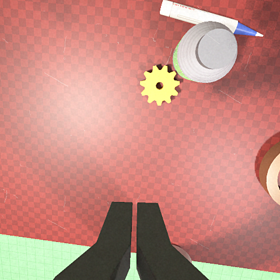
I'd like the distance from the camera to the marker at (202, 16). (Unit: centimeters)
27.2 centimeters
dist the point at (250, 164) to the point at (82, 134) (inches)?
9.8 inches
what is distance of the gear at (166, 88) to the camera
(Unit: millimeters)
297 millimeters
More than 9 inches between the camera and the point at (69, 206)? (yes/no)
yes
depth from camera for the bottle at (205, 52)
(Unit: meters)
0.185 meters
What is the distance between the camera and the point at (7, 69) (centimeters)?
32.2 centimeters
